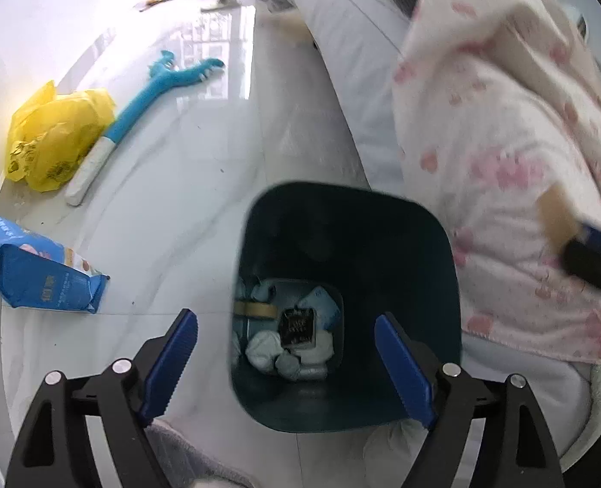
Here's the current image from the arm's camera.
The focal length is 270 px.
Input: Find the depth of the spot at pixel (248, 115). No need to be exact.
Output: Around 64 cm.
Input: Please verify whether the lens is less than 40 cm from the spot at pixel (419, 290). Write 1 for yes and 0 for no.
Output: 1
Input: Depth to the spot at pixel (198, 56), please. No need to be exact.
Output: Around 73 cm.
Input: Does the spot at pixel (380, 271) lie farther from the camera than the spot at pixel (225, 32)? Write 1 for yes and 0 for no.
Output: 0
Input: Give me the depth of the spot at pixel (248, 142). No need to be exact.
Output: Around 60 cm.
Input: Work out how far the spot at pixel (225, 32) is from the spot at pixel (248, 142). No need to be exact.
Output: Around 73 cm.
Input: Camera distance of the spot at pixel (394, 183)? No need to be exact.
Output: Around 34 cm.
